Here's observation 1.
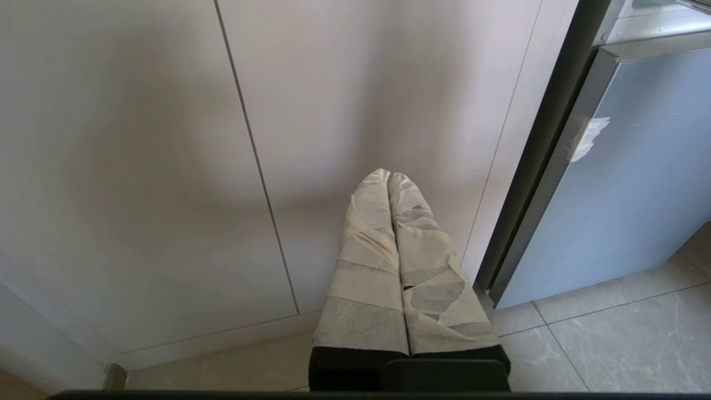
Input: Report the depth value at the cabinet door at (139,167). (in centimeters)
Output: From the lens, the cabinet door at (139,167) is about 52.9 cm away.
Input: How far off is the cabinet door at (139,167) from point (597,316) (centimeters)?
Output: The 3D distance between point (597,316) and the cabinet door at (139,167) comes to 122.5 cm.
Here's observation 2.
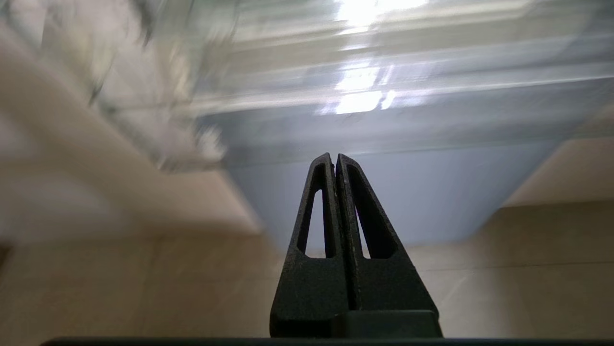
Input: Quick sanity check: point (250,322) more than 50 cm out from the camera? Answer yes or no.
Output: yes
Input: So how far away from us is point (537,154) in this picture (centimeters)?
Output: The range from the camera to point (537,154) is 59.4 cm.
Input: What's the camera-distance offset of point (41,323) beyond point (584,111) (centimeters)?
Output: Along the optical axis, point (41,323) is offset behind point (584,111) by 53.5 cm.
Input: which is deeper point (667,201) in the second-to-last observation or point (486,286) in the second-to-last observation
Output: Of point (667,201) in the second-to-last observation and point (486,286) in the second-to-last observation, the one sitting further away is point (486,286) in the second-to-last observation.
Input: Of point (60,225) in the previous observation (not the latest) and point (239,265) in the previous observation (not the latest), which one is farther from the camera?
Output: Of the pair point (239,265) in the previous observation (not the latest) and point (60,225) in the previous observation (not the latest), the one farther out is point (239,265) in the previous observation (not the latest).
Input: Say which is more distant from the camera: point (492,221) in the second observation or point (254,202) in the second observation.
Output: Of point (492,221) in the second observation and point (254,202) in the second observation, the camera is farther from point (492,221) in the second observation.
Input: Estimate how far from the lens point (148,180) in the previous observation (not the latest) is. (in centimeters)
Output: Looking through the camera, point (148,180) in the previous observation (not the latest) is about 54.8 cm away.
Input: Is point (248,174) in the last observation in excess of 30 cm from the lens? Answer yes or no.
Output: yes
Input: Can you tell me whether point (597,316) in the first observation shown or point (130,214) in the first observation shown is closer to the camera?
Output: Between point (130,214) in the first observation shown and point (597,316) in the first observation shown, the nearer to the camera turns out to be point (130,214) in the first observation shown.
